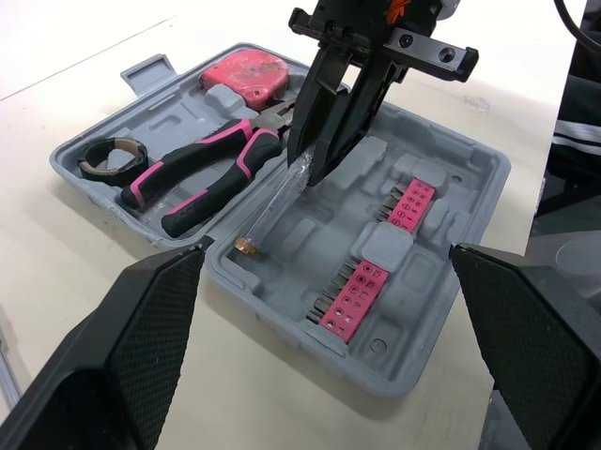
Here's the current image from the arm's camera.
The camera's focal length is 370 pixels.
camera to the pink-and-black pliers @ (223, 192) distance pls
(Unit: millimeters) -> Around 223 mm.
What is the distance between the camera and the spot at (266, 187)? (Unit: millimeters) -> Around 231 mm.
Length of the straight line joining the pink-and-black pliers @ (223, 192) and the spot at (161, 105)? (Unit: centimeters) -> Around 11.7 cm.
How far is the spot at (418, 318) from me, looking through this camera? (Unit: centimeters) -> Around 19.3 cm.
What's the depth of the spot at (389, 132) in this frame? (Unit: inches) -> Around 11.1 in.
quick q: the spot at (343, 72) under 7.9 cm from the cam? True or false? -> False.
